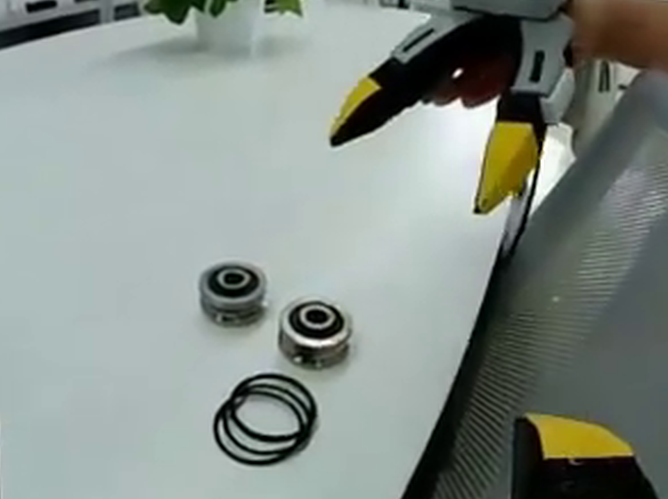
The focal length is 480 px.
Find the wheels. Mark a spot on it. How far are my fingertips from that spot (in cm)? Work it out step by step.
Where the fingertips would meet: pixel (291, 431), depth ≈ 11.6 cm
Wheels: pixel (233, 295), depth ≈ 28.7 cm
Ahead = object depth - fingertip depth = 28.7 - 11.6 = 17.1 cm
Right of the fingertips ≈ -3.0 cm
Down from the fingertips ≈ -0.5 cm
Straight-line distance = √(ahead² + right² + down²) = √(17.1² + (-3.0)² + (-0.5)²) = 17.4 cm
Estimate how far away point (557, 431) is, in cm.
8.7
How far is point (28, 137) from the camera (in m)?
0.544
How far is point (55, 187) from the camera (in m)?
0.435
